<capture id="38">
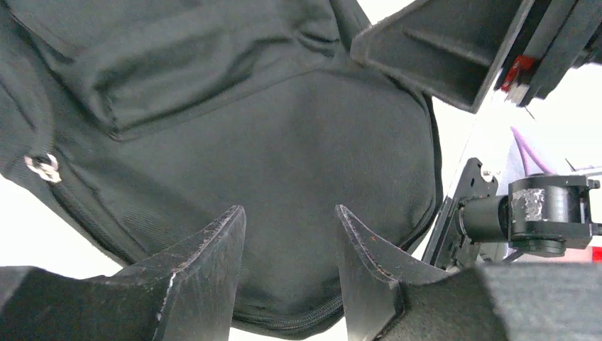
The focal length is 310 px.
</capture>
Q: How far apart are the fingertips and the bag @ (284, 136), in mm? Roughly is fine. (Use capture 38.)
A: 122 mm
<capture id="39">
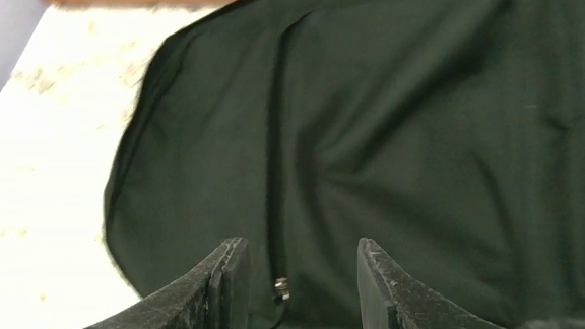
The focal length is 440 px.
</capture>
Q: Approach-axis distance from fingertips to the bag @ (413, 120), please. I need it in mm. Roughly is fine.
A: 140 mm
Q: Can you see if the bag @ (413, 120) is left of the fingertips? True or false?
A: false
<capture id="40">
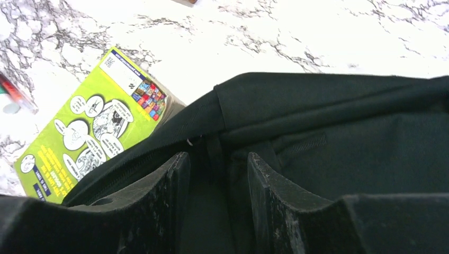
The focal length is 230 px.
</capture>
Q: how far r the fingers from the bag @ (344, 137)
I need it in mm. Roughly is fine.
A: 128 mm
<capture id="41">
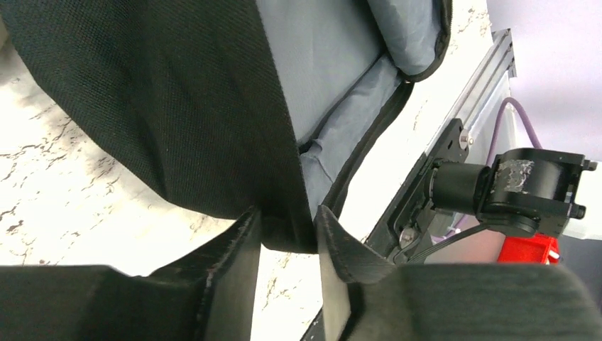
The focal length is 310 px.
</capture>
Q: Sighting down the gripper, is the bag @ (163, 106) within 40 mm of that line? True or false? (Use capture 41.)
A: false
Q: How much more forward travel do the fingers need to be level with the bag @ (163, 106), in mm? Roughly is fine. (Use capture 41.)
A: 21 mm
